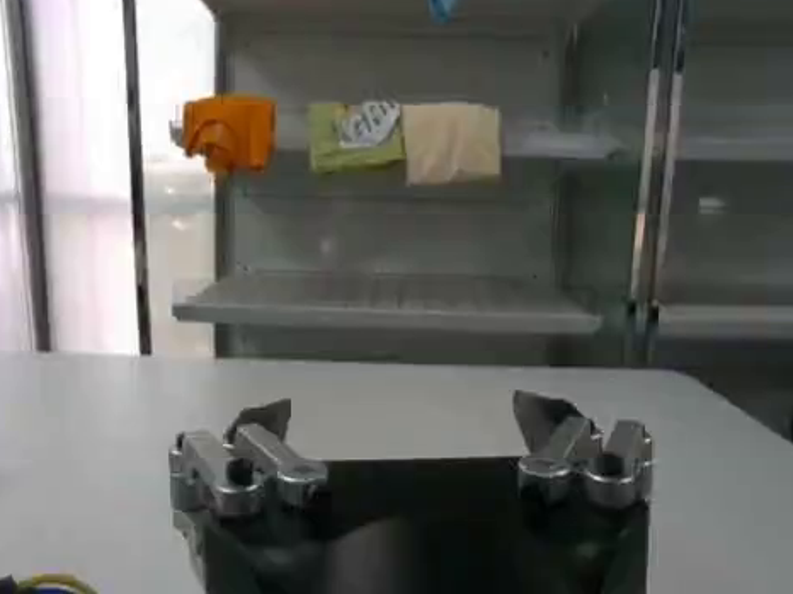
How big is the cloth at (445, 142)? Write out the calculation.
Actual span ≈ 18.7 cm
Edges: (405, 145), (499, 140)
Span in the image = √((499 − 405)² + (145 − 140)²) = 94 px
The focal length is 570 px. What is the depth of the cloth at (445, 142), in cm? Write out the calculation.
Distance = focal length × actual span ÷ span in the image = 570 × 18.7 ÷ 94 = 113.4 cm
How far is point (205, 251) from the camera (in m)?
1.767
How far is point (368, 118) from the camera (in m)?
1.129
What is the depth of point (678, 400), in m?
0.559
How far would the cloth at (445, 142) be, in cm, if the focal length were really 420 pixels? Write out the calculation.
Distance = focal length × actual span ÷ span in the image = 420 × 18.7 ÷ 94 = 83.6 cm
